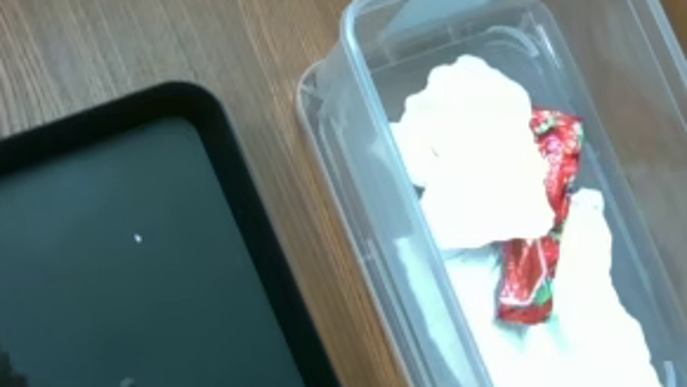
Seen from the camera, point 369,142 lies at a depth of 374 mm.
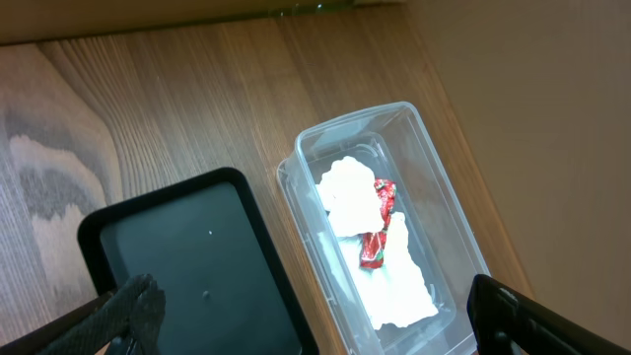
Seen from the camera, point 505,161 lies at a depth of 543 mm.
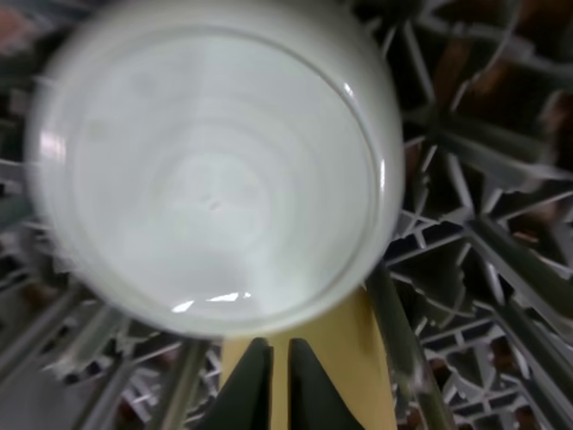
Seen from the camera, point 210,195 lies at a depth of 97 mm.
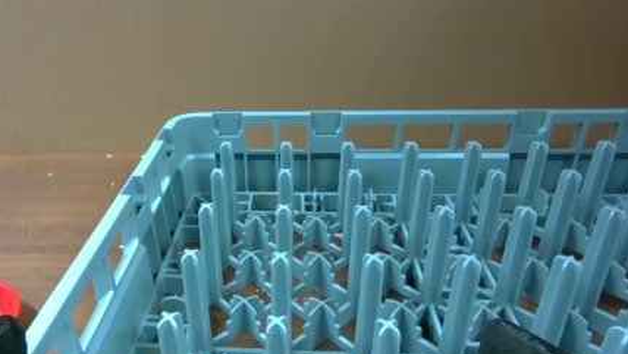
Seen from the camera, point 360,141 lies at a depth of 487 mm.
